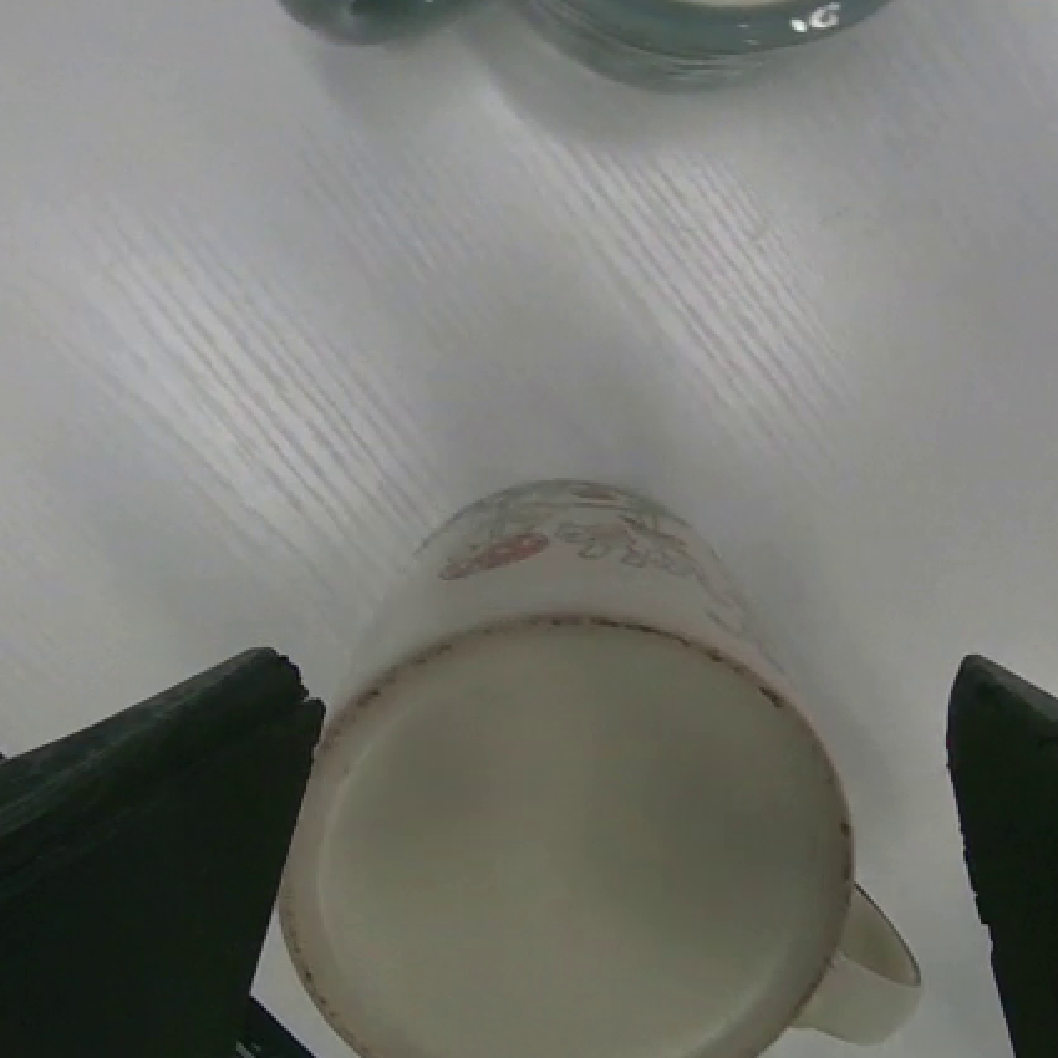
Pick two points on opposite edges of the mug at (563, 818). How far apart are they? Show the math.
Real span ≈ 9.7 cm
Edges: (285, 935), (804, 718)
Span in the image = √((804 - 285)² + (935 - 718)²) = 563 px
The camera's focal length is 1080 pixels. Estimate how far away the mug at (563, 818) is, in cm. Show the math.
Depth = focal length × real span / span in the image = 1080 × 9.7 / 563 = 18.6 cm
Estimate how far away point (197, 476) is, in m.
0.27
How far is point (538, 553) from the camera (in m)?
0.21
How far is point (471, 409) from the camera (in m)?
0.27
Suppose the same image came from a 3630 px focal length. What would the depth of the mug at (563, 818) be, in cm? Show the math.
Depth = focal length × real span / span in the image = 3630 × 9.7 / 563 = 62.5 cm
